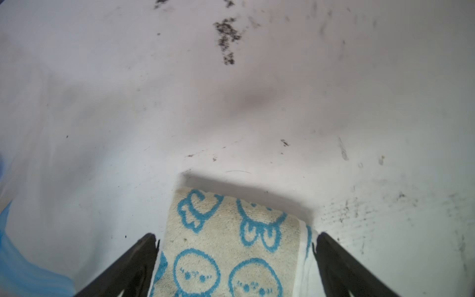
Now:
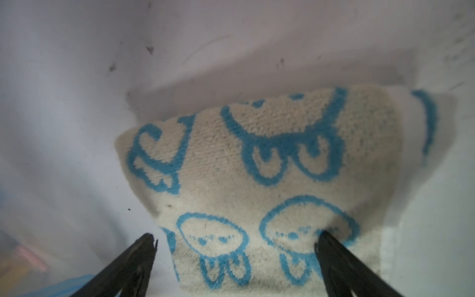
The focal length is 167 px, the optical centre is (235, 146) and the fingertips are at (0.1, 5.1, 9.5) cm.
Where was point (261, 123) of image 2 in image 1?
[253, 214]
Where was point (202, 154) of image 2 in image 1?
[222, 216]
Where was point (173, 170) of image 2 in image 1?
[203, 219]
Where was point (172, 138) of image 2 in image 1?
[210, 203]
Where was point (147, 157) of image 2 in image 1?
[191, 206]
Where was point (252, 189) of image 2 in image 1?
[237, 245]
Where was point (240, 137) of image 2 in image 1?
[242, 216]
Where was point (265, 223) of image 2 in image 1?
[235, 271]
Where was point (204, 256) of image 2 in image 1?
[181, 290]
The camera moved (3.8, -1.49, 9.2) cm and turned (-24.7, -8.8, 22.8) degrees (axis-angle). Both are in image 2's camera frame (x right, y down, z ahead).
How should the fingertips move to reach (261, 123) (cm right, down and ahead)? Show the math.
Same point in image 1: (253, 214)
Lens distortion: small, but non-square pixels can throw off triangulation
Depth ≈ 7.3 cm
Right of the camera = (x - centre x) · depth / focal length = (261 - 235) · 7.3 / 167 = 1.1 cm
Down from the camera = (y - centre y) · depth / focal length = (123 - 146) · 7.3 / 167 = -1.0 cm
Offset = (right, down, depth) - fingertips = (1.1, -1.0, 7.3) - (0.1, 5.1, 9.5) = (1.0, -6.1, -2.2) cm
Is that point where the fingertips would close? no
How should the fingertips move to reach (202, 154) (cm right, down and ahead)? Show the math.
Same point in image 1: (222, 216)
Lens distortion: small, but non-square pixels can throw off triangulation
Depth ≈ 8.2 cm
Right of the camera = (x - centre x) · depth / focal length = (202 - 235) · 8.2 / 167 = -1.6 cm
Down from the camera = (y - centre y) · depth / focal length = (154 - 146) · 8.2 / 167 = 0.4 cm
Offset = (right, down, depth) - fingertips = (-1.6, 0.4, 8.2) - (0.1, 5.1, 9.5) = (-1.7, -4.7, -1.3) cm
Is that point where the fingertips would close? no
